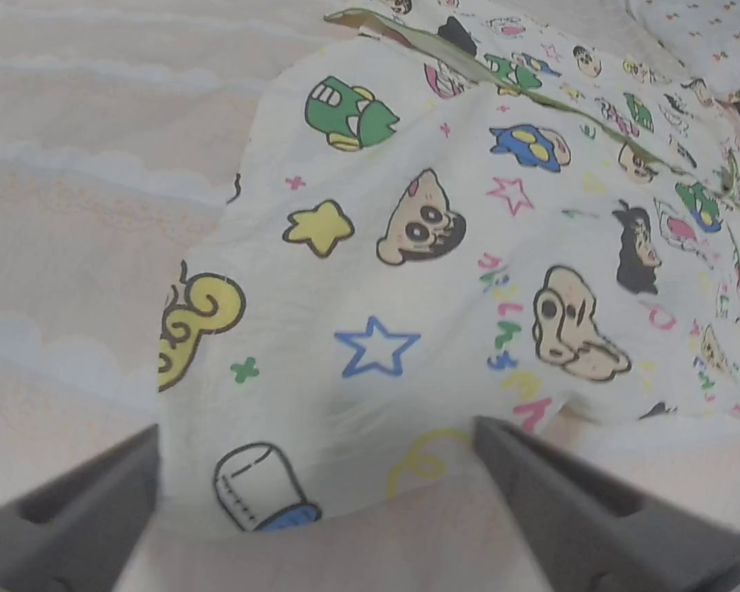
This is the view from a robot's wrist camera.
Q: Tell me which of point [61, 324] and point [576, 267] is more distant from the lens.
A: Point [576, 267]
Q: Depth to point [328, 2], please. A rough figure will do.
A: 23 cm
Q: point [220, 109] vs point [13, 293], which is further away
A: Point [220, 109]
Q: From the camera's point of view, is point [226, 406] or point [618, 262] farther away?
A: Point [618, 262]
